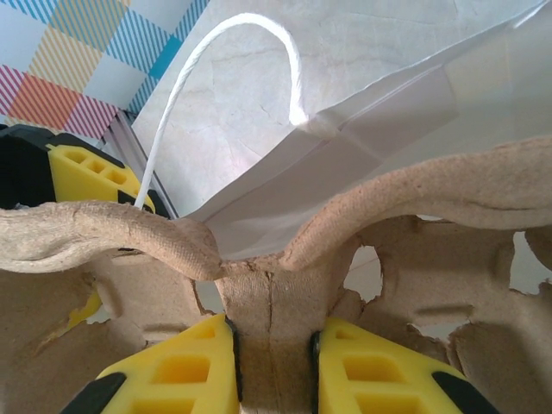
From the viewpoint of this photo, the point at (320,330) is 0.080m away.
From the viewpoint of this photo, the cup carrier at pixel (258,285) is 0.078m away.
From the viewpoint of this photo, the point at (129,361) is 0.067m away.
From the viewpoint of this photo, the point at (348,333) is 0.079m away.
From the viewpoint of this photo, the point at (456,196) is 0.075m away.
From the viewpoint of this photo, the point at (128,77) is 0.633m away.
